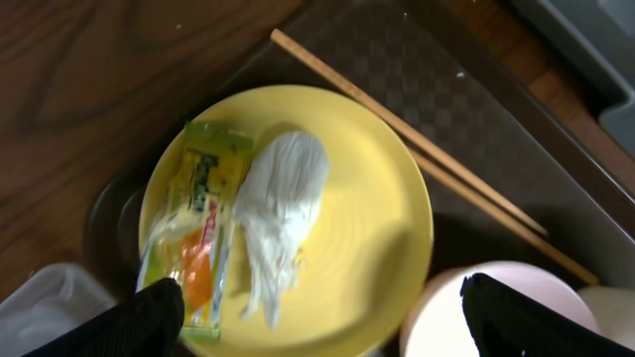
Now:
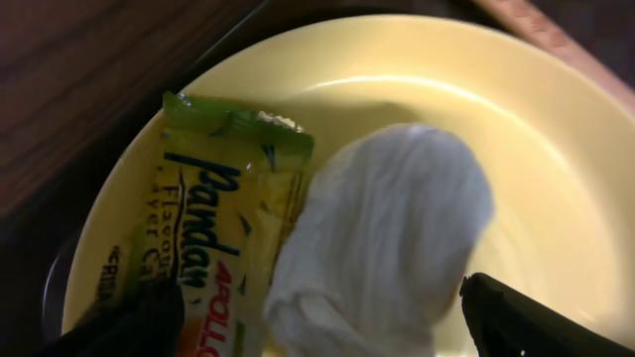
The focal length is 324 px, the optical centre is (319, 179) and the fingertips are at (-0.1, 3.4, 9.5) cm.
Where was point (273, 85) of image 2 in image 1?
[233, 116]
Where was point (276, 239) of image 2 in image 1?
[236, 185]
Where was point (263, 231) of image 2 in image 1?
[231, 183]
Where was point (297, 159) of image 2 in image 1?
[246, 150]
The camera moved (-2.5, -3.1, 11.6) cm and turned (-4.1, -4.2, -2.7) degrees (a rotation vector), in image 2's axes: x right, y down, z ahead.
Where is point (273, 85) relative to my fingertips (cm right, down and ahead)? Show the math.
Same point in image 1: (233, 116)
Lens distortion: small
With the camera's turn undone = (233, 116) rotated by (4.1, 4.2, 2.7) degrees = (260, 89)
Parallax in x = 260 − 273 = -13 px
Pixels from centre = 260 − 319 = -59 px
Depth = (focal length × move right − pixels from centre × move ahead) ÷ parallax = (324 × (-2.5) − (-59) × 11.6) ÷ (-13) = (-810 − (-684.4)) ÷ (-13) = -125.6 ÷ (-13) = 9.7 cm
Right of the camera = (x − centre x) × depth ÷ focal length = (273 − 319) × 9.7 ÷ 324 = -1.4 cm
Down from the camera = (y − centre y) × depth ÷ focal length = (85 − 179) × 9.7 ÷ 324 = -2.8 cm
Offset = (right, down, depth) − fingertips = (-1.4, -2.8, 9.7) − (-0.1, 3.4, 9.5) = (-1.3, -6.2, 0.2) cm
Would the fingertips close on that exact spot? no
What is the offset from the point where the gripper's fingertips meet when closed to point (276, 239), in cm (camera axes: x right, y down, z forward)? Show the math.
Same point in image 1: (236, 185)
Lens distortion: small
With the camera's turn undone = (236, 185) rotated by (4.1, 4.2, 2.7) degrees = (261, 159)
Parallax in y = 159 − 239 = -80 px
Pixels from centre = 159 − 179 = -20 px
Depth = (focal length × move down − pixels from centre × move ahead) ÷ parallax = (324 × (-3.1) − (-20) × 11.6) ÷ (-80) = (-1004.4 − (-232)) ÷ (-80) = -772.4 ÷ (-80) = 9.7 cm
Right of the camera = (x − centre x) × depth ÷ focal length = (276 − 319) × 9.7 ÷ 324 = -1.3 cm
Down from the camera = (y − centre y) × depth ÷ focal length = (239 − 179) × 9.7 ÷ 324 = 1.8 cm
Offset = (right, down, depth) − fingertips = (-1.3, 1.8, 9.7) − (-0.1, 3.4, 9.5) = (-1.2, -1.6, 0.2) cm
Would the fingertips close on that exact spot? maybe
